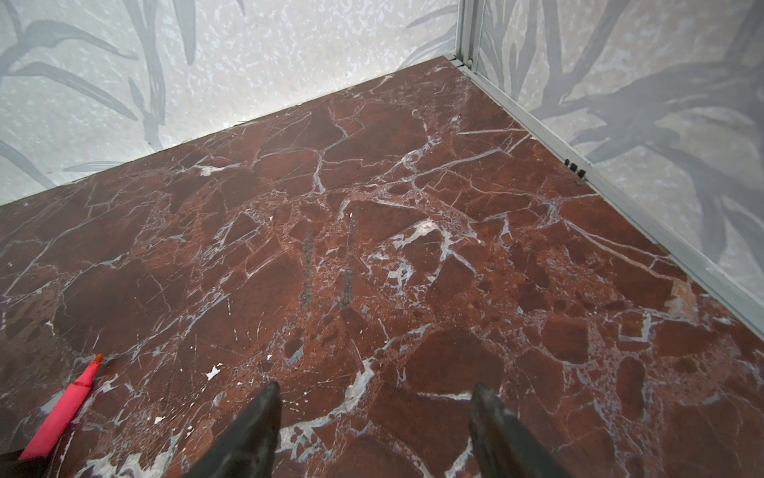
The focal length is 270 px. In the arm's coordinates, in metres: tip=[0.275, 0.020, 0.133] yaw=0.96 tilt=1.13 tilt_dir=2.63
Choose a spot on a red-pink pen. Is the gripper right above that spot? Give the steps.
Red-pink pen: at (65, 410)
Going straight down, the gripper lands at: (403, 427)
Offset right in the image ≈ -0.285 m
Offset up in the image ≈ 0.015 m
Image right, in the arm's axes = (cos(yaw), sin(yaw)) = (cos(0.96), sin(0.96)) = (0.574, 0.819)
Image up, in the arm's axes = (-sin(yaw), cos(yaw)) = (-0.819, 0.574)
Move = offset right × image right + offset up × image up = -0.285 × (0.574, 0.819) + 0.015 × (-0.819, 0.574) = (-0.176, -0.225) m
New position = tip + move = (0.275, 0.020) + (-0.176, -0.225) = (0.099, -0.205) m
Distance to move = √((-0.176)² + (-0.225)²) = 0.286 m
Lined up (within 0.02 m)? 0.286 ≥ 0.02, so no
